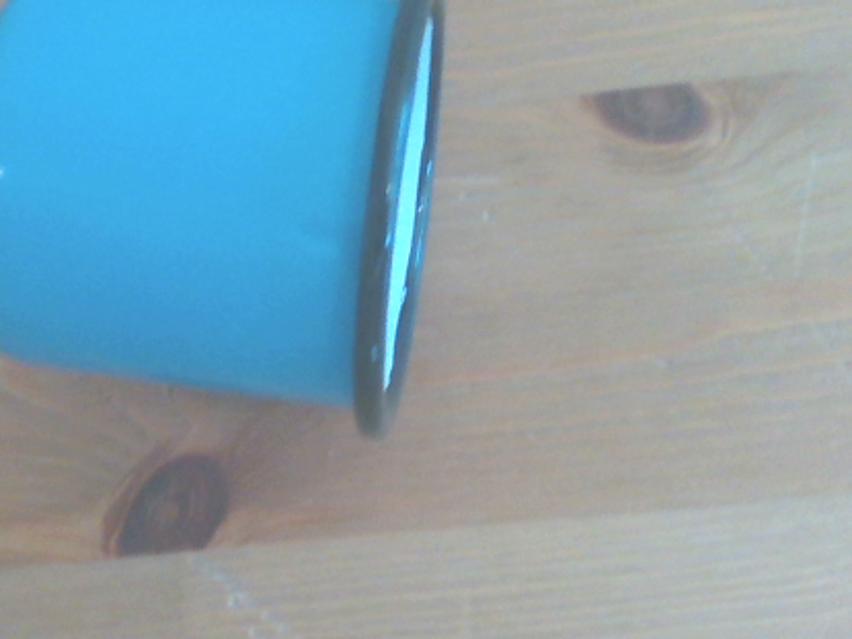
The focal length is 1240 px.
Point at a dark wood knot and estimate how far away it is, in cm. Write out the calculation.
Pixel: (181, 506)
Edges: (130, 504), (228, 504)
Apparent span = 228 - 130 = 98 px
Actual span: about 2.3 cm
Depth = focal length * actual span / apparent span = 1240 * 2.3 / 98 = 29.1 cm
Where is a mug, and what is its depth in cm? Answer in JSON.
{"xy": [198, 140], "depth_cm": 21.1}
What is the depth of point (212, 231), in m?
0.21
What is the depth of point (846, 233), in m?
0.28
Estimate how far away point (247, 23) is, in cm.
22.1
